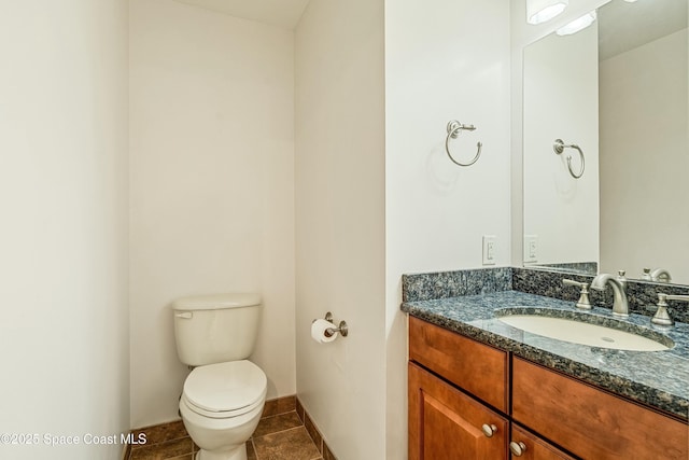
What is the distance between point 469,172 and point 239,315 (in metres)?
1.43

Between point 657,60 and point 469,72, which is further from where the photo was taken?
point 469,72

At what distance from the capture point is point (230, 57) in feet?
6.73

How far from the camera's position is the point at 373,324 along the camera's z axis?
1283mm

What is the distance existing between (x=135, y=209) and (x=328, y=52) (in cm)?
135

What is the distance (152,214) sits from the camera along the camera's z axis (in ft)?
6.15

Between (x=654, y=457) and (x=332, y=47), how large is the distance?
5.84 feet

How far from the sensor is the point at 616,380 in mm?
640

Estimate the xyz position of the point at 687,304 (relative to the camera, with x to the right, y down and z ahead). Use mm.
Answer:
(1003, 217, 969)

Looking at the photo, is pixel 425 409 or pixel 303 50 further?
pixel 303 50

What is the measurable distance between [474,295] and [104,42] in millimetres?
1793

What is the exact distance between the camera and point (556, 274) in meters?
1.31

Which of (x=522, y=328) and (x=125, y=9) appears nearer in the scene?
(x=522, y=328)

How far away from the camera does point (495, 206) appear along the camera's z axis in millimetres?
1468

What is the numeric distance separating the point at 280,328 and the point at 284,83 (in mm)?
1614

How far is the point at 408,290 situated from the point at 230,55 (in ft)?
5.94

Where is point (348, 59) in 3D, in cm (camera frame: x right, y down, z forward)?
(2, -75, 147)

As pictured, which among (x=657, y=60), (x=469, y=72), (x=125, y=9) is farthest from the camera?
(x=125, y=9)

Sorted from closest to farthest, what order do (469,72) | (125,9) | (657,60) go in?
(657,60) → (469,72) → (125,9)

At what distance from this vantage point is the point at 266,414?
209cm

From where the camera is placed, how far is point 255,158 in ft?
6.93

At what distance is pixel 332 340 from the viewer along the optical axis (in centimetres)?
155

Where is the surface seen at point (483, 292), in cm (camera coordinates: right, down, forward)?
(59, 26, 139)
